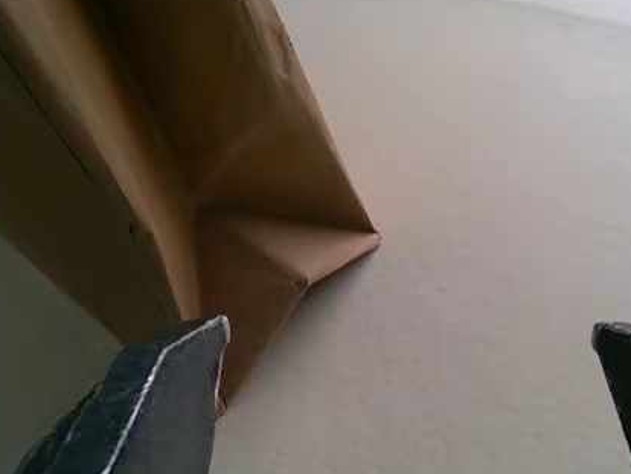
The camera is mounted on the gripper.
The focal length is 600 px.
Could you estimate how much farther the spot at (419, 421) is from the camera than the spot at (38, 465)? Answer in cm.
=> 9.2
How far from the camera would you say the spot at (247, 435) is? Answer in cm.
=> 16.4
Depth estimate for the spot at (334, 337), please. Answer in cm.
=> 18.1
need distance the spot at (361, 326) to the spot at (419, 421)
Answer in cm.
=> 3.7
